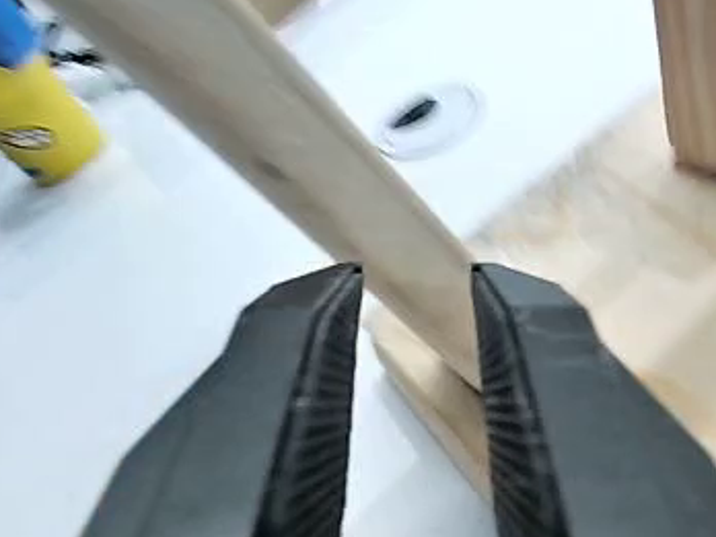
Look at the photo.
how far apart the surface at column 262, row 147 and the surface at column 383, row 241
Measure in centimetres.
2.4 centimeters.
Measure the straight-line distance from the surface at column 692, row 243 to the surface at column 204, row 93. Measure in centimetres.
12.3 centimeters.
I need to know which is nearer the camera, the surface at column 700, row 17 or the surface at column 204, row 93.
The surface at column 204, row 93.
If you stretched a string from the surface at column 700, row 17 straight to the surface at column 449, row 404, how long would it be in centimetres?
10.5 centimeters.
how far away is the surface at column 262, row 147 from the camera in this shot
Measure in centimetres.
9.4 centimeters.
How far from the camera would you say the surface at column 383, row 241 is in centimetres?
10.1 centimeters.
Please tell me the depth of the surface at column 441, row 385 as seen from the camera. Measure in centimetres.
14.2 centimeters.
